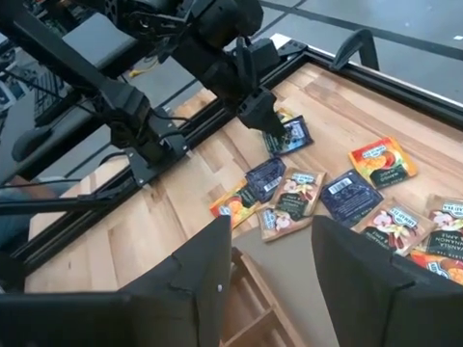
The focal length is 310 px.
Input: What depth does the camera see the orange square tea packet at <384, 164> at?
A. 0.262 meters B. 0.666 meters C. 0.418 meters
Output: C
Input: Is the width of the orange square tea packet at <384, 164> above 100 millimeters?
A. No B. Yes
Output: A
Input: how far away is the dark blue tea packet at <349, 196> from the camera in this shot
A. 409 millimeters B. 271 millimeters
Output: A
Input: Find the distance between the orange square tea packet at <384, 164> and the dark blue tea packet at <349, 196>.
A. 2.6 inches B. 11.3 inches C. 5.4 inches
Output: A
